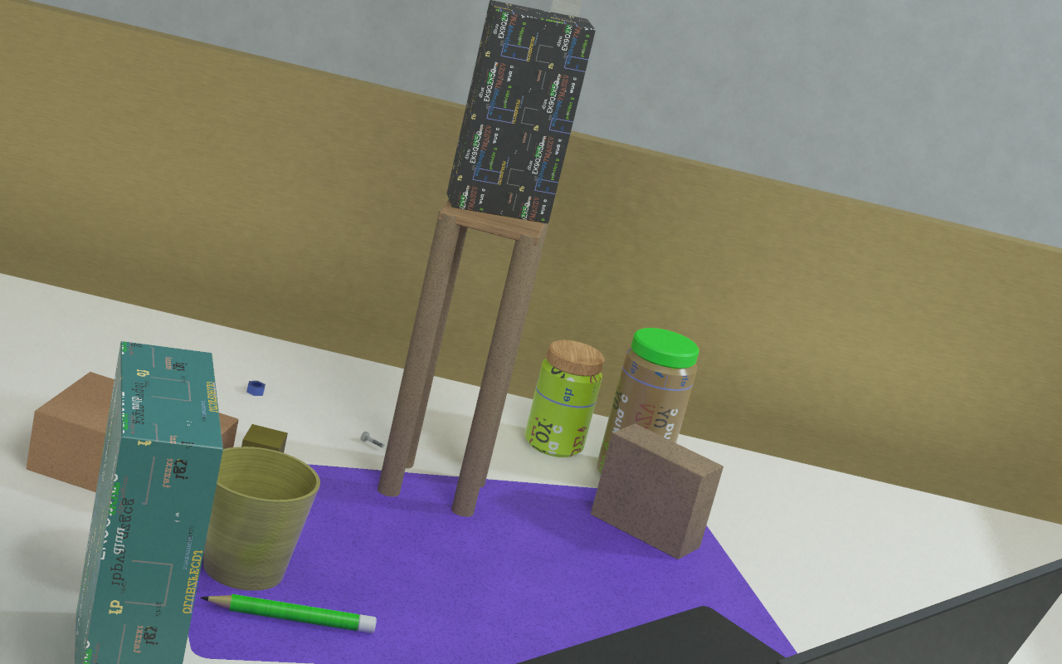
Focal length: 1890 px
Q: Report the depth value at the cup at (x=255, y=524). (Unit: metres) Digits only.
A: 1.44
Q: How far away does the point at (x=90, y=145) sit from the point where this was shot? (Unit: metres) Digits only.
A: 1.99
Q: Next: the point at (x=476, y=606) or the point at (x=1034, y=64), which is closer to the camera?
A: point at (x=476, y=606)
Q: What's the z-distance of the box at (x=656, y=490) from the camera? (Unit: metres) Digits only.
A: 1.70
